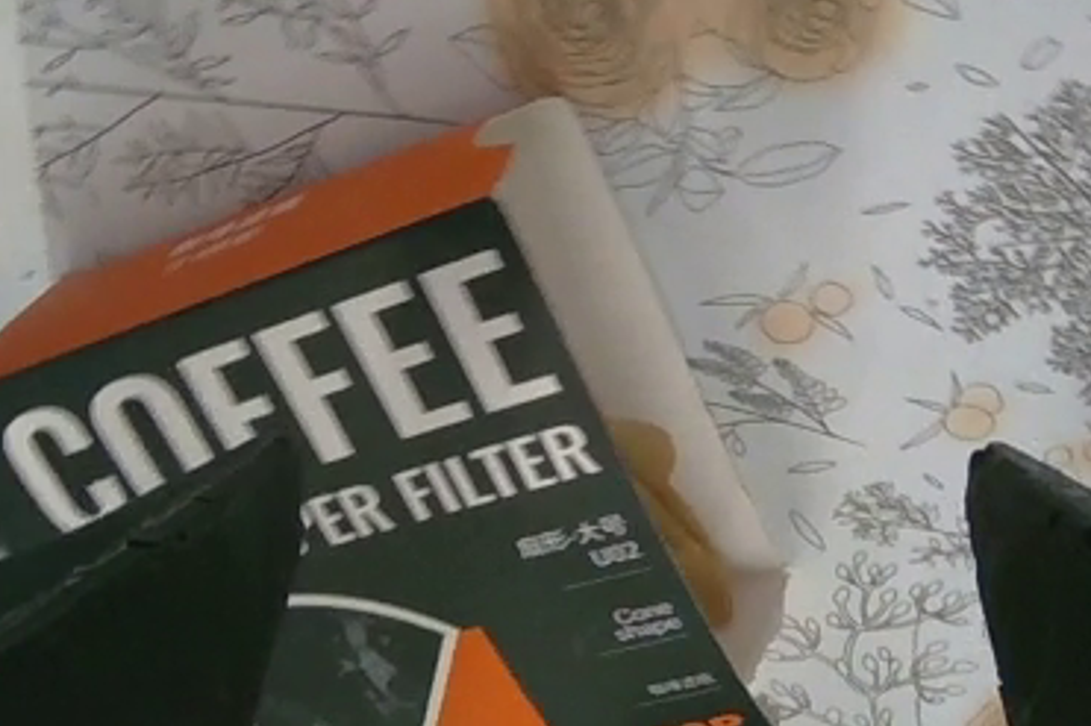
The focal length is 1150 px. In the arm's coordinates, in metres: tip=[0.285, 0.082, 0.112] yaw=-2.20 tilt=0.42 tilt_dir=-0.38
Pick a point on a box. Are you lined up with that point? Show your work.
Box: at (433, 318)
Spot straight below the gripper: (686, 191)
Offset right in the picture ~ -0.037 m
Offset up in the picture ~ -0.002 m
Picture right, in the arm's axes = (cos(yaw), sin(yaw)) = (cos(-2.20), sin(-2.20)) = (-0.589, -0.808)
Picture up, in the arm's axes = (-sin(yaw), cos(yaw)) = (0.808, -0.589)
Move = offset right * picture right + offset up * picture up = -0.037 * (-0.589, -0.808) + (-0.002) * (0.808, -0.589) = (0.020, 0.031) m
New position = tip + move = (0.285, 0.082) + (0.020, 0.031) = (0.305, 0.113) m
Distance to move = sqrt(0.020**2 + 0.031**2) = 0.037 m
Lined up (within 0.02 m)? 0.037 >= 0.02, so no
